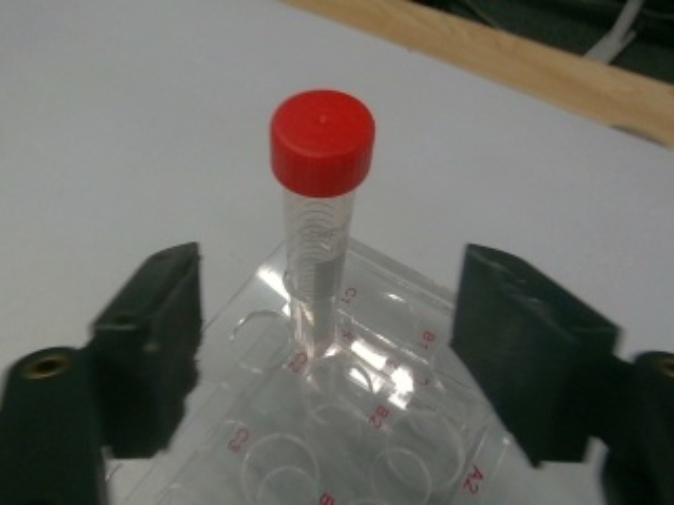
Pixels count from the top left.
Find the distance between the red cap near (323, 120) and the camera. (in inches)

3.5in

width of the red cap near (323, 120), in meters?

0.019m

